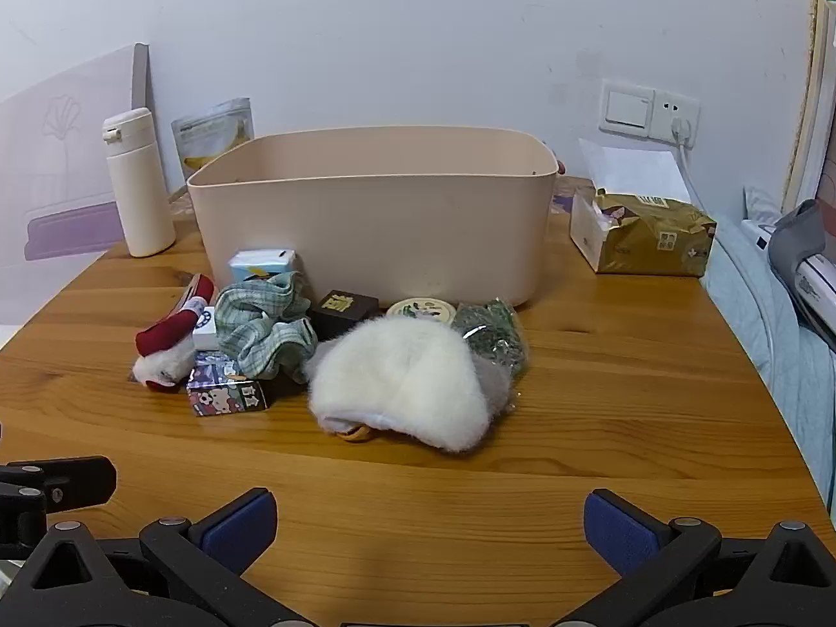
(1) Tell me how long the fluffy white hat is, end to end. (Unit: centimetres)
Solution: Estimated 12.5 cm.
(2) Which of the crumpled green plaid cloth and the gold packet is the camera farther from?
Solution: The gold packet, it's more distant.
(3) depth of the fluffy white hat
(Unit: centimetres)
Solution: About 25.6 cm.
